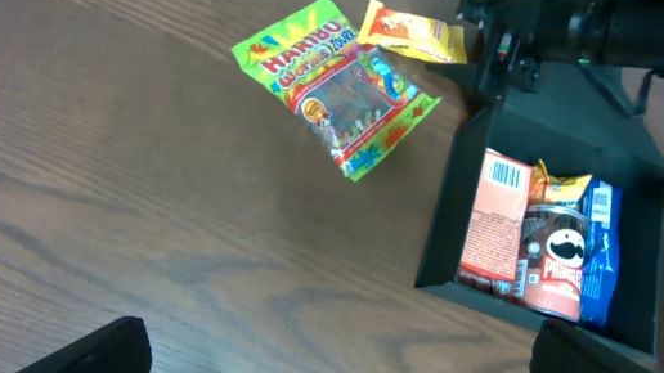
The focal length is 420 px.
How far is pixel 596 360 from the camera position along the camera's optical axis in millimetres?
71

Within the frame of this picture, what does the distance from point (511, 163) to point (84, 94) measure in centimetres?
42.6

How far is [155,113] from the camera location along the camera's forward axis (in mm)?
417

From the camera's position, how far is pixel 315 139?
0.44 metres

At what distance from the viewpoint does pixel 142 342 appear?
0.10 meters

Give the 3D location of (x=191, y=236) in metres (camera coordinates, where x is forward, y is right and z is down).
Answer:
(0.389, -0.131, 0.046)

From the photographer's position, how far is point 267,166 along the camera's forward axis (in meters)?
0.42

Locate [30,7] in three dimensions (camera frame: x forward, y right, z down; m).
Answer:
(0.427, -0.306, -0.182)

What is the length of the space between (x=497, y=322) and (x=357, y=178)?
7.99 inches

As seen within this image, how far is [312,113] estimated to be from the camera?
1.359ft

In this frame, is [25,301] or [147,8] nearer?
[25,301]

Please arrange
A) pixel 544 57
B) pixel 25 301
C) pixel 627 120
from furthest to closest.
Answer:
pixel 627 120 → pixel 25 301 → pixel 544 57

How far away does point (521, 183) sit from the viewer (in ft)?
1.33

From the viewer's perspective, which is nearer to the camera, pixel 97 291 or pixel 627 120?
pixel 97 291

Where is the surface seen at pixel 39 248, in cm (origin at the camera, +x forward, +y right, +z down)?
(36.4, -25.6, 5.5)

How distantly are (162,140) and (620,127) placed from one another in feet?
1.53

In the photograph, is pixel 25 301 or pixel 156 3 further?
pixel 156 3

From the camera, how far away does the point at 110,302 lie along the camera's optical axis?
362 mm

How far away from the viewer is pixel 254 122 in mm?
432

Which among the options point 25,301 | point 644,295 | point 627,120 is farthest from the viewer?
point 627,120

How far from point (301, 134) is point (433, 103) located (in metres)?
0.15

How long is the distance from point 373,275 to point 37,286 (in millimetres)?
297

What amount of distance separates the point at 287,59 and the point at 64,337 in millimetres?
324
